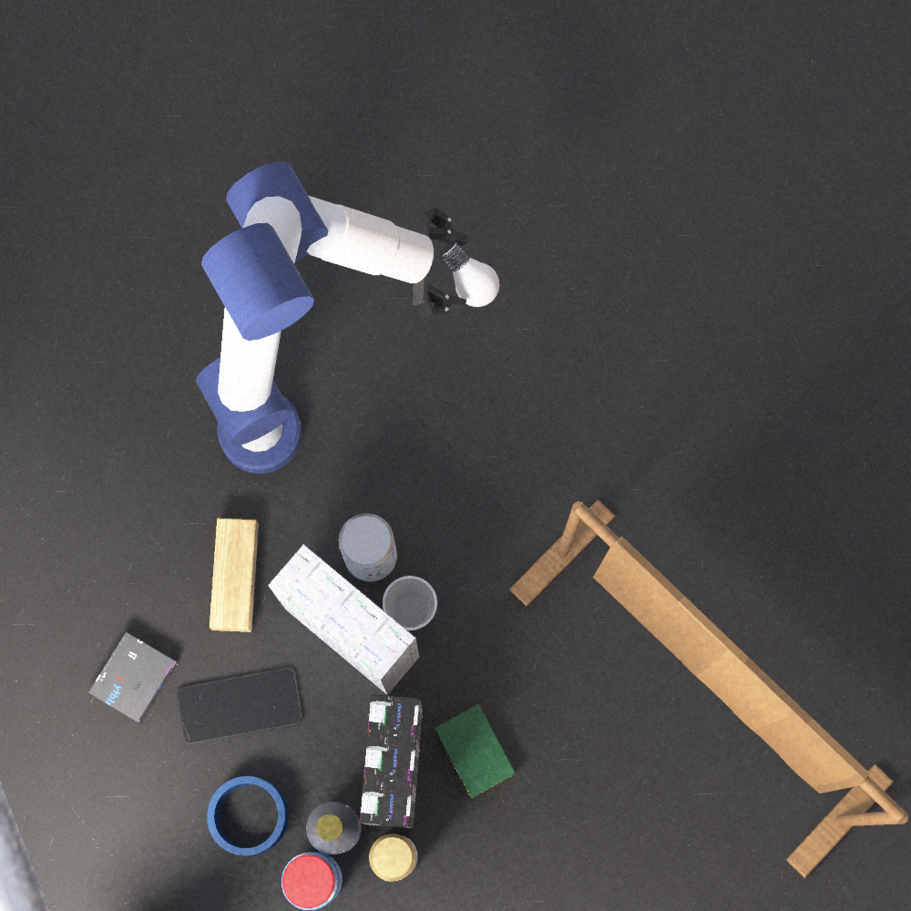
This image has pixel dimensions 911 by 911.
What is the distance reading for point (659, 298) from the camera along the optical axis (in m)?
2.329

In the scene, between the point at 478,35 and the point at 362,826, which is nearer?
the point at 362,826

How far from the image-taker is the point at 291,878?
206.2cm

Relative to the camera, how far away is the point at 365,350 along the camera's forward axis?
2315mm

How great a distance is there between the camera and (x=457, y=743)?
2183 millimetres

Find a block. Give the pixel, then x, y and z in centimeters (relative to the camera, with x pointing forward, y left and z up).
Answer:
(234, 575), at (221.9, 27.2, -14.8)

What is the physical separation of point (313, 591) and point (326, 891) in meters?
0.346

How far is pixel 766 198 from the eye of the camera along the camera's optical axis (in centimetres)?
235.8

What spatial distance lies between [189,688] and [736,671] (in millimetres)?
697

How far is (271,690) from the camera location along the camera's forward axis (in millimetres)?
2214

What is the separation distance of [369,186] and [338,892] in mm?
901

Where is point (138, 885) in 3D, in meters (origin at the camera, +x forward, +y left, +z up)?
(2.173, 0.384, -0.520)

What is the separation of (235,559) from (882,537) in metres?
0.810

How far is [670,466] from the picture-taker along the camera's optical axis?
228.2 centimetres

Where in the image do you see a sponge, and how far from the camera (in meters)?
[475,751], 2.181 meters

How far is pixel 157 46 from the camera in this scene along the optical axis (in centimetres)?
240.3

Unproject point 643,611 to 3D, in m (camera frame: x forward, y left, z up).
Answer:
(2.051, -0.214, -0.178)

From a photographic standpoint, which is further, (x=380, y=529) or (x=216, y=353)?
(x=216, y=353)

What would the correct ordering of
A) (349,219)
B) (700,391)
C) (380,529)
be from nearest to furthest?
(349,219) → (380,529) → (700,391)
